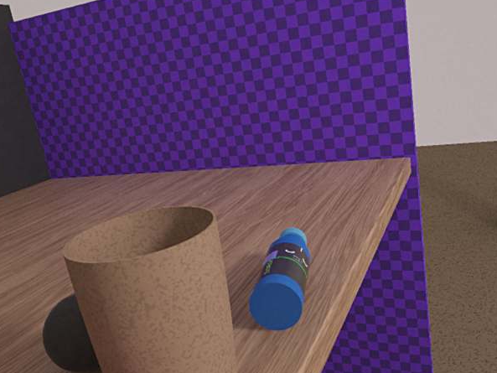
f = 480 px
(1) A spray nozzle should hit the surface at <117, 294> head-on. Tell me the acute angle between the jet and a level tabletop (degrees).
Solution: 1
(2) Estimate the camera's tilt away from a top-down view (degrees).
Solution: 76
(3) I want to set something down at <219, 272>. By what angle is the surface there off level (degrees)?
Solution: 89
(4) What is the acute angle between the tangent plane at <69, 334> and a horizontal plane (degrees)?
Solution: 63
